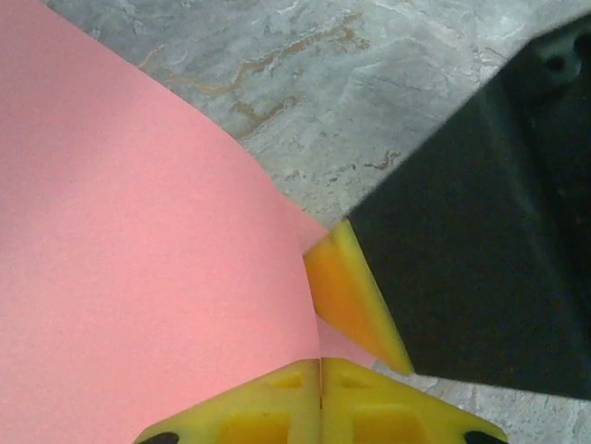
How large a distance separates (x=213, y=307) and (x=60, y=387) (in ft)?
0.14

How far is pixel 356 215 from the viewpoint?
0.09 metres

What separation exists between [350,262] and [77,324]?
78 mm

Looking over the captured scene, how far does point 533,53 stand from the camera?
7.4 centimetres

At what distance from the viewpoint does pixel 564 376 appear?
0.262 ft

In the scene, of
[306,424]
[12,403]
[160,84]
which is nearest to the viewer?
[306,424]

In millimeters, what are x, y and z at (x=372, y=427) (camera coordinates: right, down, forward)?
(12, 32, 72)

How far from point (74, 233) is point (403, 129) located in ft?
0.38

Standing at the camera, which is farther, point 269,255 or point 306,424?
point 269,255

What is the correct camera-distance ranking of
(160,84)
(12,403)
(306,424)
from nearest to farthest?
1. (306,424)
2. (12,403)
3. (160,84)

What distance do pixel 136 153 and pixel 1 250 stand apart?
0.140 ft

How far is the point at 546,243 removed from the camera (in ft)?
0.25

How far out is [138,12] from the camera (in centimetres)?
14.3

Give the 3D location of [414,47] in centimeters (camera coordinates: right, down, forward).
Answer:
(4.7, -6.9, 17.8)

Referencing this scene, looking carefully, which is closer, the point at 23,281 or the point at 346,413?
the point at 346,413

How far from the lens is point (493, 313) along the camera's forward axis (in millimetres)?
82

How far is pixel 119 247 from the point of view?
13.0 cm

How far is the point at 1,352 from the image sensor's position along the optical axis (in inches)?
4.62

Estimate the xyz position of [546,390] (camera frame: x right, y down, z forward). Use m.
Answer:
(0.046, 0.031, 0.082)

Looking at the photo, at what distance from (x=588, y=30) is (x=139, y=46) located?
4.76 inches

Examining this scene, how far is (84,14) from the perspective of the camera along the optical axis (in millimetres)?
137

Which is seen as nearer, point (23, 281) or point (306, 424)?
point (306, 424)

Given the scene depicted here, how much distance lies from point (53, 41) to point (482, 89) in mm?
119
